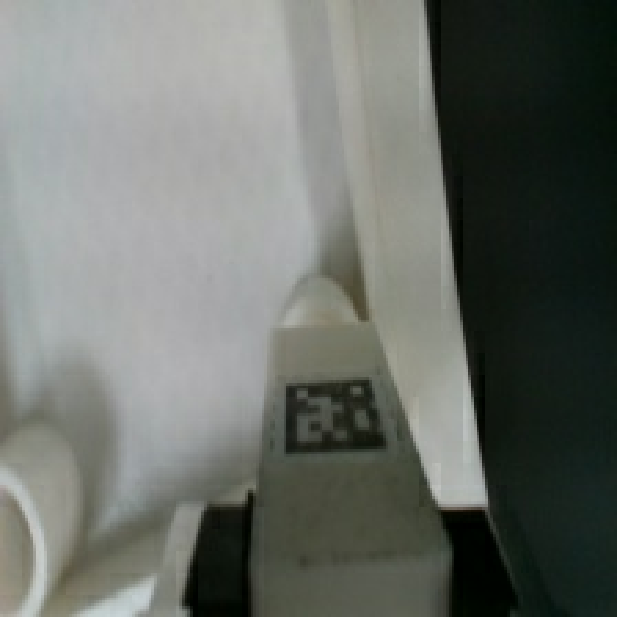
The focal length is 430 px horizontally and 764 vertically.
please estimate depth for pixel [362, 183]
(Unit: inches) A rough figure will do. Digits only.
5
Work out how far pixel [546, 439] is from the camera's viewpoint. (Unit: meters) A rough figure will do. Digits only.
0.17
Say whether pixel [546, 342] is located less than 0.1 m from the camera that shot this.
No
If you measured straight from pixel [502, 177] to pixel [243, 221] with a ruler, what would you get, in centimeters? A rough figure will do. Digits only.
10
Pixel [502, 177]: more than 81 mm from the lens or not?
Yes
